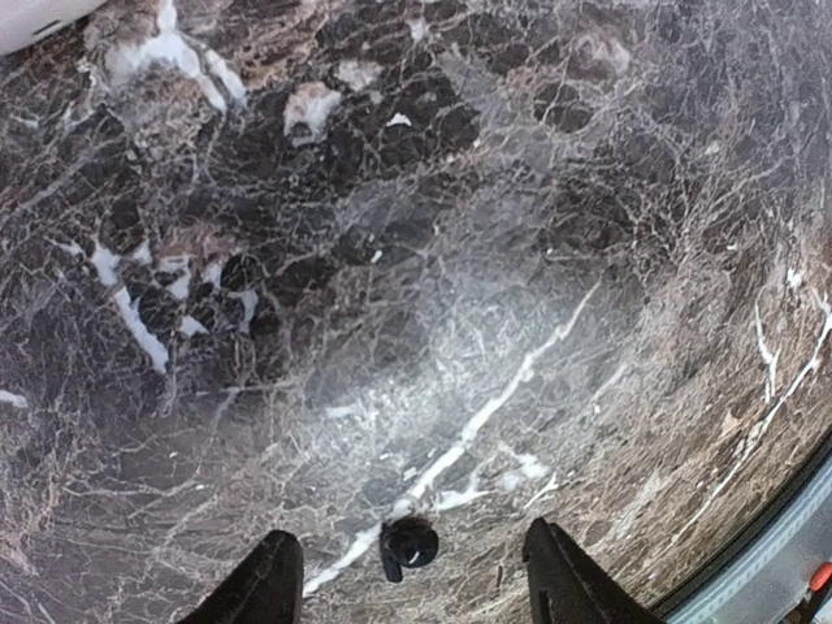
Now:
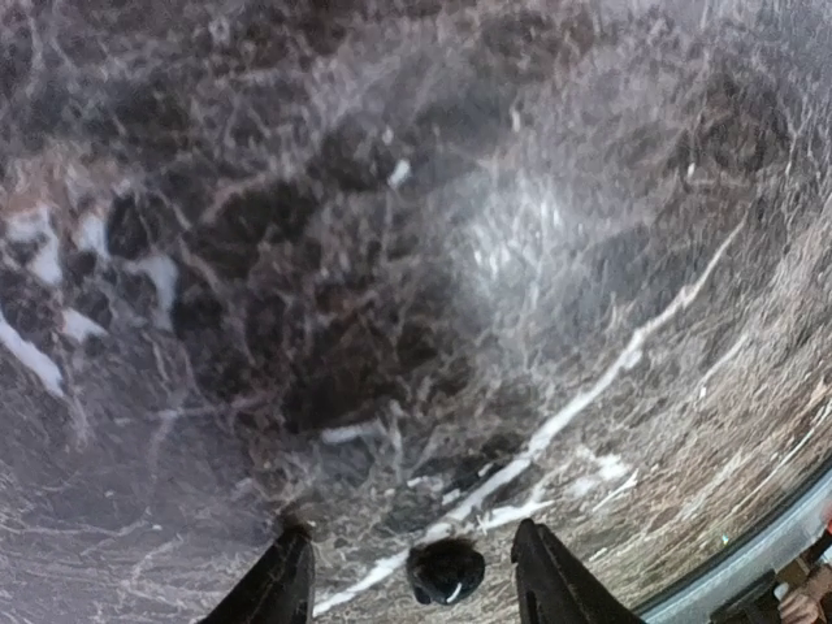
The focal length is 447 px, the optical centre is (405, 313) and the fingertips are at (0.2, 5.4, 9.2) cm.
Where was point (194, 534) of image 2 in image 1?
[226, 495]
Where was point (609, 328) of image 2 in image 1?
[505, 351]
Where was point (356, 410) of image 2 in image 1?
[349, 394]
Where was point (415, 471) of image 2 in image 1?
[384, 447]
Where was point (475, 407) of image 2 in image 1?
[421, 400]
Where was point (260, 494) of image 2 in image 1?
[281, 458]
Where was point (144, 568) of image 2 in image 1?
[178, 532]
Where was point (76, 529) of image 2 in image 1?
[133, 490]
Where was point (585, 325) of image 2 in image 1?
[488, 348]
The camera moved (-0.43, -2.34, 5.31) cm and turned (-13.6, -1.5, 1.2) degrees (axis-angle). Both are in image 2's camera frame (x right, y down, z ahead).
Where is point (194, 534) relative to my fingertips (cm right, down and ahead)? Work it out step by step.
Same point in image 1: (226, 495)
Lens distortion: too large to triangulate
Depth by eye ≈ 8.6 cm
Right of the camera ≈ -4.8 cm
Down from the camera ≈ 5.1 cm
From the fingertips = (right, down, depth) − fingertips = (-4.8, 5.1, 8.6) − (0.2, 5.4, 9.2) = (-5.0, -0.3, -0.6) cm
Between the fingers? no
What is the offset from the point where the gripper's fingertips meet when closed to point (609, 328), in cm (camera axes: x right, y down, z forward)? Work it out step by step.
Same point in image 1: (505, 351)
Lens distortion: too large to triangulate
Depth by eye ≈ 7.7 cm
Right of the camera ≈ 3.8 cm
Down from the camera ≈ 0.3 cm
From the fingertips = (right, down, depth) − fingertips = (3.8, 0.3, 7.7) − (0.2, 5.4, 9.2) = (3.6, -5.1, -1.5) cm
Between the fingers? no
